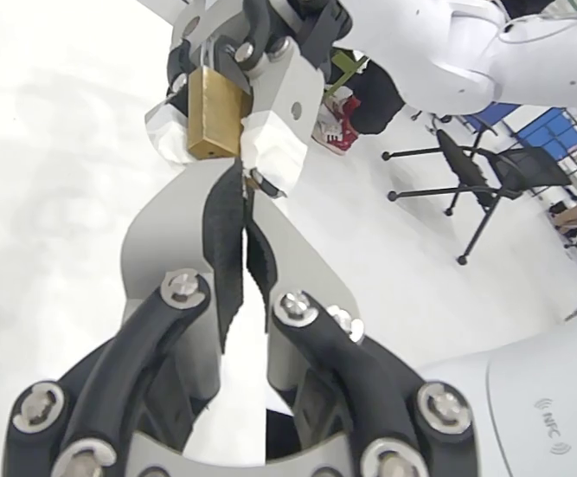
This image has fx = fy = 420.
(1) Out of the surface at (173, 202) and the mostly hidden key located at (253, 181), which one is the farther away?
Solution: the mostly hidden key located at (253, 181)
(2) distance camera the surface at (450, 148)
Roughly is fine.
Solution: approximately 2.57 m
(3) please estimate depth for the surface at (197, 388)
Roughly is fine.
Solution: approximately 0.09 m
